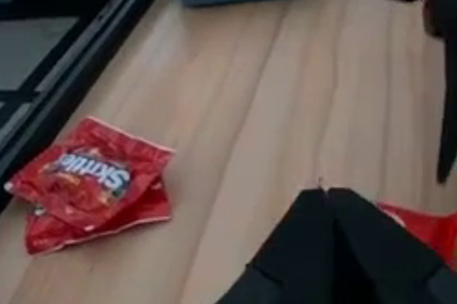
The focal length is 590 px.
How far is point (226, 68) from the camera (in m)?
0.455
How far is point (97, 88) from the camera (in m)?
0.457
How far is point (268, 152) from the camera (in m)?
0.374
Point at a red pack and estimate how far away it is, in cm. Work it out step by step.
Location: (88, 181)
Endpoints: (21, 197), (170, 157)
Span in pixels = √((170 − 21)² + (197 − 157)²) = 154 px
Actual span ≈ 8.9 cm
Depth = focal length × actual span / span in pixels = 590 × 8.9 / 154 = 34.1 cm
